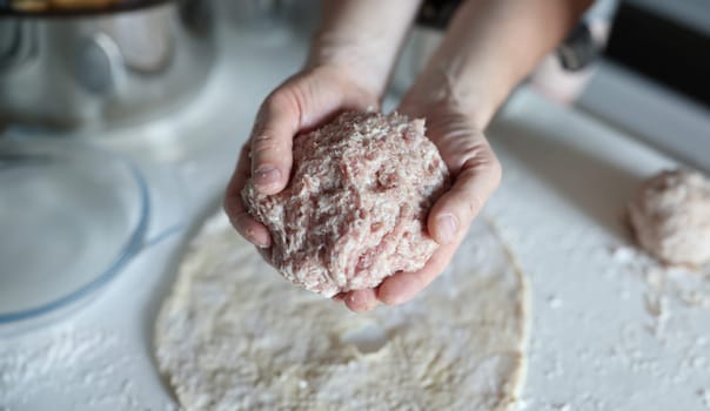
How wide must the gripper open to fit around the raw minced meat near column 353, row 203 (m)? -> Approximately 0.115 m.
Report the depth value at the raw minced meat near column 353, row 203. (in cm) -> Approximately 54.8 cm.
